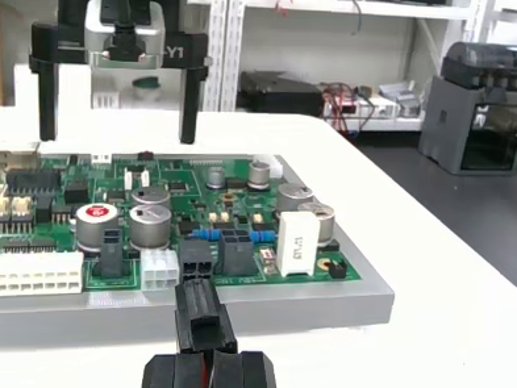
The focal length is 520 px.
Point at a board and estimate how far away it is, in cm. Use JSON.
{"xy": [42, 221], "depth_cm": 25.5}
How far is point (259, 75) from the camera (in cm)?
302.8
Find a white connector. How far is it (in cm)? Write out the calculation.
Position in the image: (162, 268)
Edge pixels: (158, 249), (161, 290)
Size in pixels = √((161 - 158)² + (290 - 249)²) = 41 px
Actual size ≈ 1.6 cm
Distance from the camera = focal length × actual size / size in pixels = 520 × 1.6 / 41 = 20.3 cm
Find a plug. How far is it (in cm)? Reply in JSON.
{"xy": [204, 326], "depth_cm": 12.2}
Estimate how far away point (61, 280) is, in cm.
19.6
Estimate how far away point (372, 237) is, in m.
0.575
